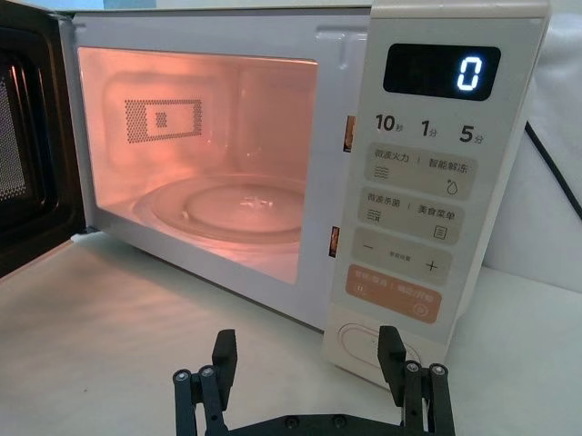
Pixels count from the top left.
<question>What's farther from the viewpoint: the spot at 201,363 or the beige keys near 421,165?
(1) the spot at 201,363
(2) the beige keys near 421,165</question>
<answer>(1) the spot at 201,363</answer>
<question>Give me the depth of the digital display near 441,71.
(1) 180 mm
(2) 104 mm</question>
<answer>(1) 180 mm</answer>
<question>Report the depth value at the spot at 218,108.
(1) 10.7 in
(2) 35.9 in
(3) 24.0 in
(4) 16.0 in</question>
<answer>(3) 24.0 in</answer>
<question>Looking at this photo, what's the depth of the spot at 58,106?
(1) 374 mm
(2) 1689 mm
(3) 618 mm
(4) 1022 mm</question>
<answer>(1) 374 mm</answer>
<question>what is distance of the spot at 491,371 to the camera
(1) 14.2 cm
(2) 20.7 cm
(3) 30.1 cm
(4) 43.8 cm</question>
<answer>(3) 30.1 cm</answer>
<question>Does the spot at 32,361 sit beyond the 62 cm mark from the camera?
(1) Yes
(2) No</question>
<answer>(2) No</answer>
